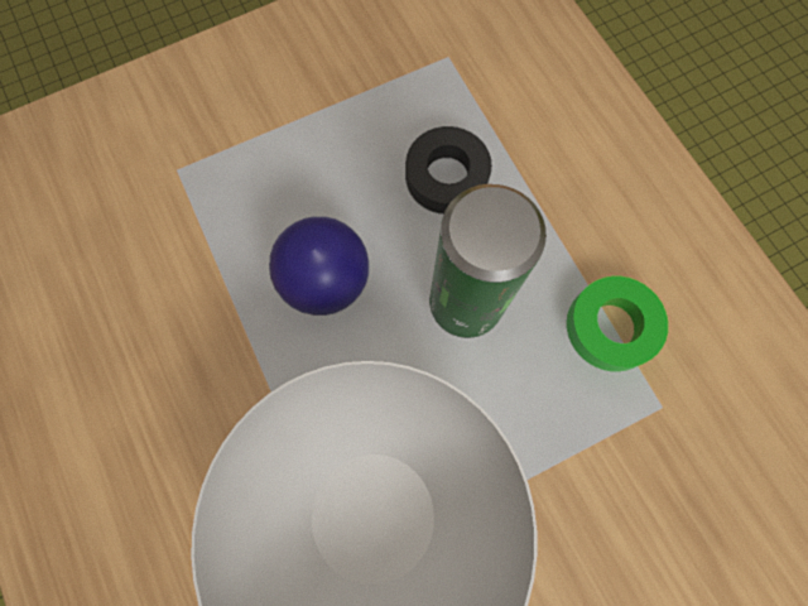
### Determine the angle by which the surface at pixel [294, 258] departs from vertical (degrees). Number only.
68

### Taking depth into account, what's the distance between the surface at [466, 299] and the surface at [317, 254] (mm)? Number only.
98

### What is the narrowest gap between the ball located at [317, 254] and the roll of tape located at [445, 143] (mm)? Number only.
60

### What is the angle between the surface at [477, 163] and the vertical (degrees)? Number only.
90

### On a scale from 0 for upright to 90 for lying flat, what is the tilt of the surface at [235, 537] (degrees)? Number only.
27

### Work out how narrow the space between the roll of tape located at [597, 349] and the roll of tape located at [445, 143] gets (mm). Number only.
101

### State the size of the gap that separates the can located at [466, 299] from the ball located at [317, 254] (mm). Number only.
43

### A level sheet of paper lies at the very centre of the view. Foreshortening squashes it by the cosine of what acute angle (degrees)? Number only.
16

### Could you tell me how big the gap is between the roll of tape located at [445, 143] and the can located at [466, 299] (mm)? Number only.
44

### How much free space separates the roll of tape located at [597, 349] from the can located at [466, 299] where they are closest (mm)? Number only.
46

